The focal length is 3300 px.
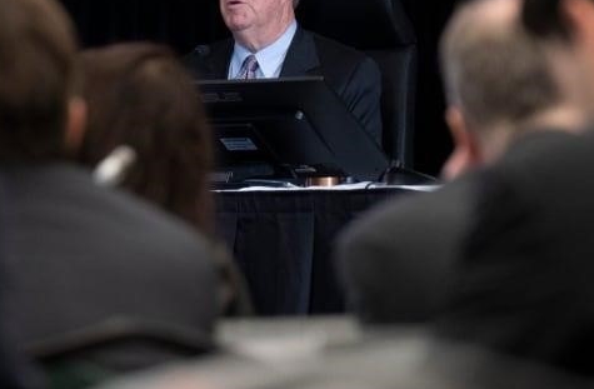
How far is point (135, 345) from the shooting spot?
8.66 feet

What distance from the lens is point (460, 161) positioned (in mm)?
4142

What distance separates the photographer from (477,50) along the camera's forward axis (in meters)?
3.64

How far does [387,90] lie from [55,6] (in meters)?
7.08

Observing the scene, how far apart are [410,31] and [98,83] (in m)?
6.28

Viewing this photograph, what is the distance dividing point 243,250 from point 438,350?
6374 millimetres

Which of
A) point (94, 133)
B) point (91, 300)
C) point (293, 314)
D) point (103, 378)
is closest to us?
point (103, 378)

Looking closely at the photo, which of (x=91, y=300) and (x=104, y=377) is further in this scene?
(x=91, y=300)

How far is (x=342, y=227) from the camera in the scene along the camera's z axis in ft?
25.0

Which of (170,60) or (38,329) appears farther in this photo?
(170,60)

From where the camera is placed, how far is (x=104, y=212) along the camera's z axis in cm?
323

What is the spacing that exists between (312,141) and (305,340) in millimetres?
4728

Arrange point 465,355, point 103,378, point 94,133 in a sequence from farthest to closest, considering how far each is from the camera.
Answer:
point 94,133 → point 103,378 → point 465,355

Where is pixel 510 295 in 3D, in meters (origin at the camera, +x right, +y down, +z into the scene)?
(0.18, 0.08, 2.74)

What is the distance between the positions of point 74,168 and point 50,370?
2.05 feet

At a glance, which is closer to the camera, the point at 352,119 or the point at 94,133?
the point at 94,133

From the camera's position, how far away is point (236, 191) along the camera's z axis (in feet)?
24.6

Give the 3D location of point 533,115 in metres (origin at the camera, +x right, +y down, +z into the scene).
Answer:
(0.26, -0.09, 3.66)

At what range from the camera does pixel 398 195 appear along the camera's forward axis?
298 inches

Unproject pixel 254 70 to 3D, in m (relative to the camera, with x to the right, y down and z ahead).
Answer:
(-0.13, -0.38, 10.18)

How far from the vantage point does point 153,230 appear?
3.29 m

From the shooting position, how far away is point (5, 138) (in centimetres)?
316

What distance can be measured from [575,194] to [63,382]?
443 mm
